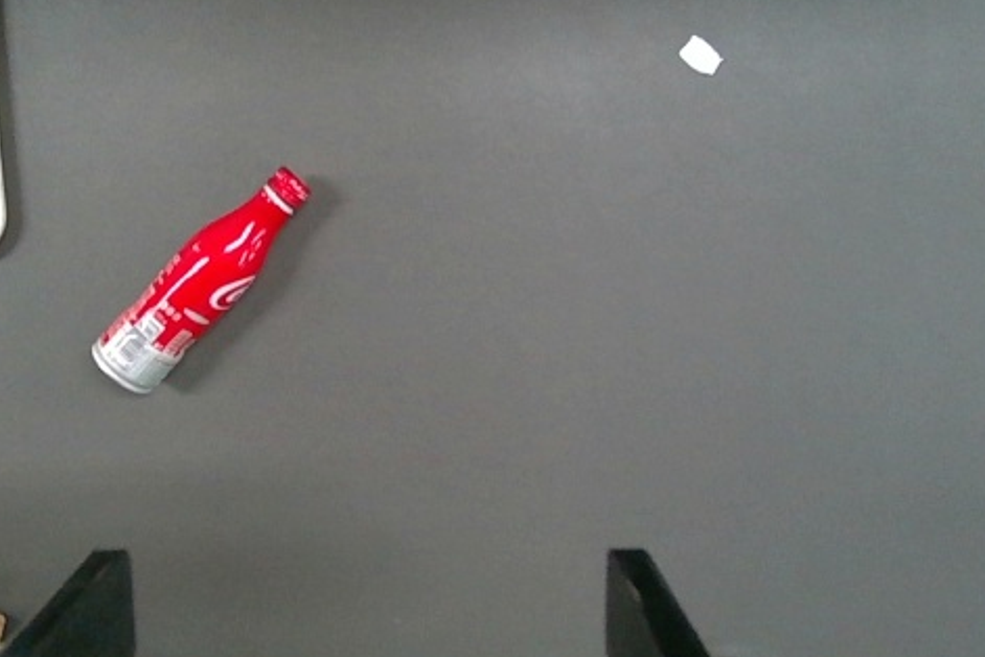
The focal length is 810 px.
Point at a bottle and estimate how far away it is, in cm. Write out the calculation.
Position in the image: (214, 270)
Opposite edges: (113, 377), (298, 179)
Apparent size = √((298 − 113)² + (377 − 179)²) = 271 px
Actual size ≈ 18.2 cm
Distance from the camera = focal length × actual size ÷ apparent size = 810 × 18.2 ÷ 271 = 54.4 cm
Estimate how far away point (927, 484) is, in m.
0.59
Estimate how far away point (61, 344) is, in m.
0.60
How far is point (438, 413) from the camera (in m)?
0.59
